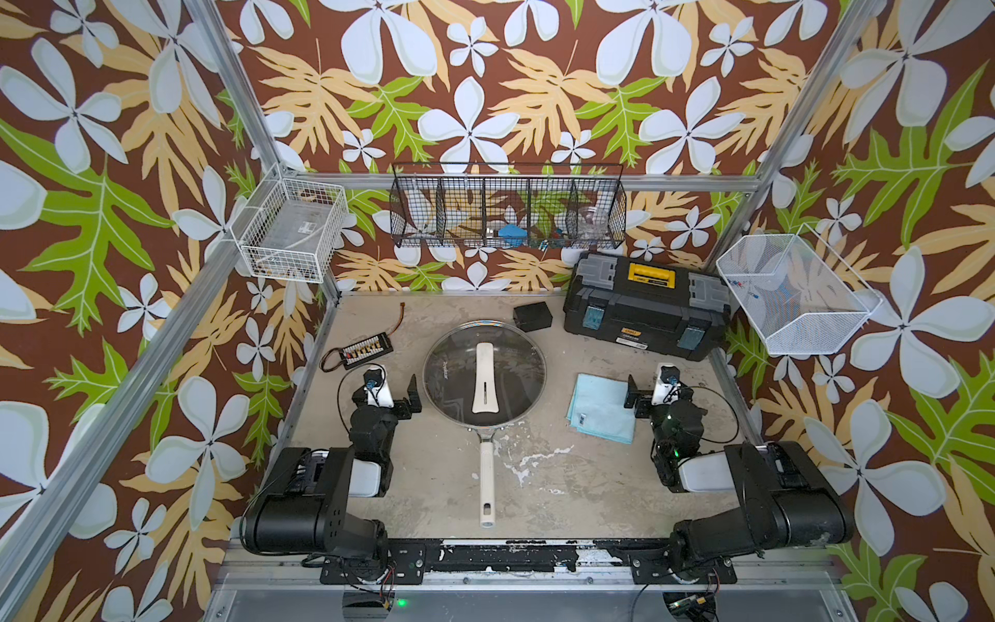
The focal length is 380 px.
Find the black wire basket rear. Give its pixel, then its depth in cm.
(485, 204), 98.6 cm
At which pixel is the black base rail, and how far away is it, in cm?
(648, 560), 75.6 cm
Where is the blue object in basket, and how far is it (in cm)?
(513, 235), 96.4 cm
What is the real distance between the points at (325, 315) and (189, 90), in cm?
67.2
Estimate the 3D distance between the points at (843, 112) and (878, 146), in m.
0.129
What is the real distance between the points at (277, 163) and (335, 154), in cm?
13.2
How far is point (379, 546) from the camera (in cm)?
66.8
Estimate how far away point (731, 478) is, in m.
0.515
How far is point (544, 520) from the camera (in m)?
0.811
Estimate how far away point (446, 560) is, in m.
0.764
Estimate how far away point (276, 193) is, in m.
0.894
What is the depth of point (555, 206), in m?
0.992
